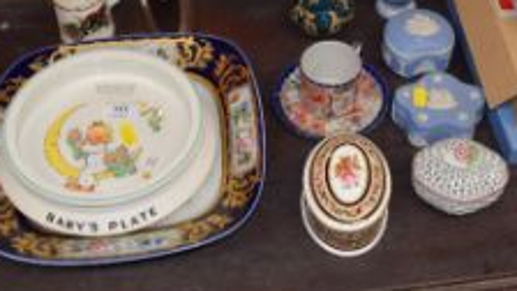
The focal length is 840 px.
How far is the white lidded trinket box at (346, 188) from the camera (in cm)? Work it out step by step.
Opposite edges: (345, 133), (345, 258)
True size: about 17.3 cm
Size in pixels = 258 - 133 = 125 px
Depth = focal length * true size / size in pixels = 840 * 17.3 / 125 = 116.3 cm
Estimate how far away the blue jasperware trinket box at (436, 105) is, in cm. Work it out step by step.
Opposite edges: (390, 110), (483, 110)
True size: about 14.5 cm
Size in pixels = 483 - 390 = 93 px
Depth = focal length * true size / size in pixels = 840 * 14.5 / 93 = 131.0 cm
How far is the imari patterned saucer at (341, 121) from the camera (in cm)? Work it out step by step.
Opposite edges: (275, 105), (386, 105)
True size: about 17.7 cm
Size in pixels = 386 - 275 = 111 px
Depth = focal length * true size / size in pixels = 840 * 17.7 / 111 = 133.9 cm
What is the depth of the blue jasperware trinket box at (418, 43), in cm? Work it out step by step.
Opposite edges: (381, 43), (455, 43)
True size: about 12.4 cm
Size in pixels = 455 - 381 = 74 px
Depth = focal length * true size / size in pixels = 840 * 12.4 / 74 = 140.8 cm
